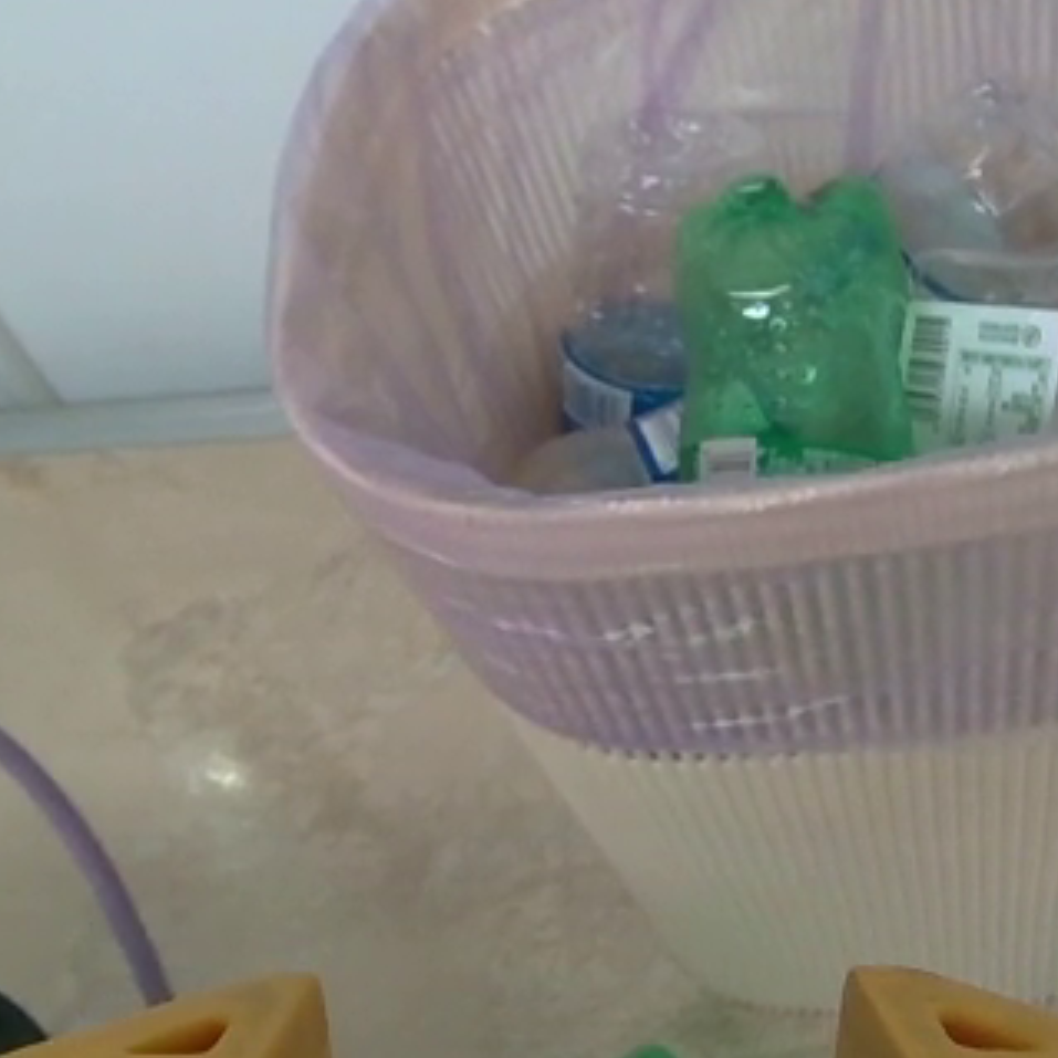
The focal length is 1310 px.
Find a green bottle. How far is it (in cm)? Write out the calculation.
Position in the image: (794, 286)
Opposite edges: (685, 329), (904, 325)
Span in pixels = sqrt((904 - 685)^2 + (329 - 325)^2) = 219 px
Real span ≈ 5.6 cm
Depth = focal length * real span / span in pixels = 1310 * 5.6 / 219 = 33.5 cm
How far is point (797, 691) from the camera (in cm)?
26.8
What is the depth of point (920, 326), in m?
0.337
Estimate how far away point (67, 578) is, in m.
0.707
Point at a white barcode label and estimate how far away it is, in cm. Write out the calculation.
Position in the image: (976, 366)
Opposite edges: (903, 374), (1056, 374)
Span in pixels = 1056 - 903 = 153 px
Real span ≈ 3.8 cm
Depth = focal length * real span / span in pixels = 1310 * 3.8 / 153 = 32.5 cm
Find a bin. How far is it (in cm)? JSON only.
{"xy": [910, 714], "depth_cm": 27.4}
